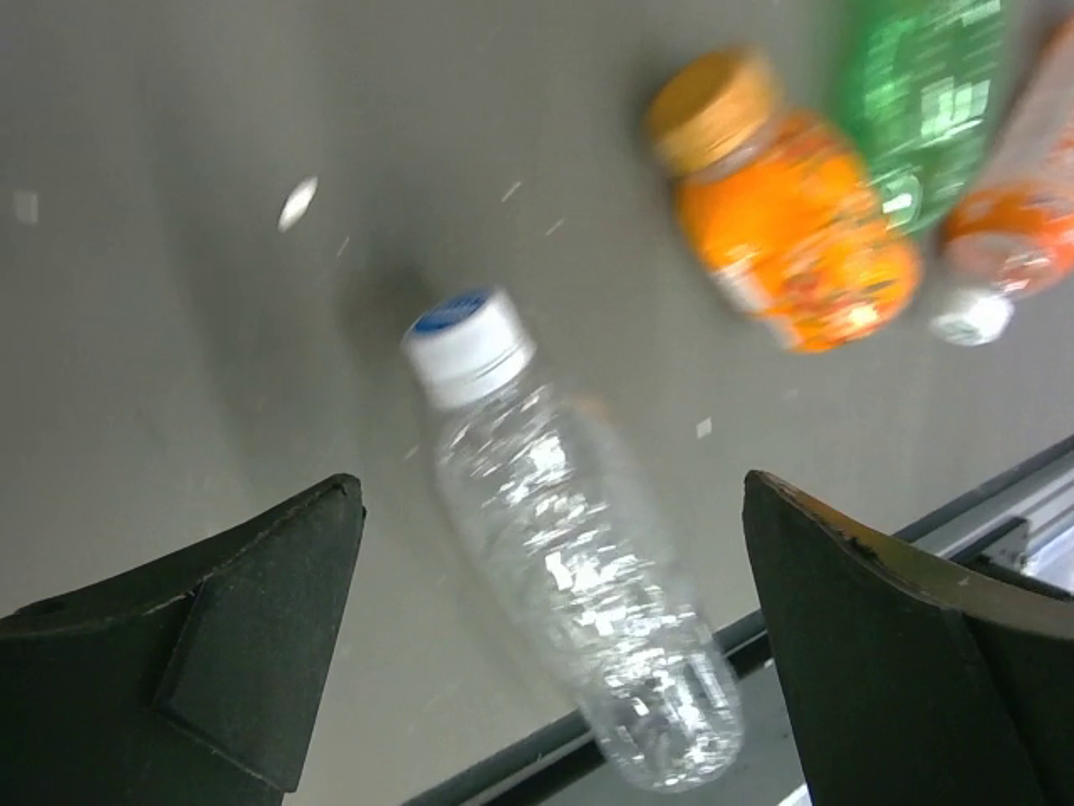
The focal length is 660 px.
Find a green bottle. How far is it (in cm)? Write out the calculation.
Pixel: (918, 76)
Endpoints: (838, 100), (989, 120)
Apparent span = √((989 − 838)² + (120 − 100)²) = 152 px
Actual span ≈ 6.1 cm
Depth = focal length × actual span ÷ apparent span = 660 × 6.1 ÷ 152 = 26.5 cm
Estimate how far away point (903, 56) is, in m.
0.261
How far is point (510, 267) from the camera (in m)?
0.222
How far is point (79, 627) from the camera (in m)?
0.066
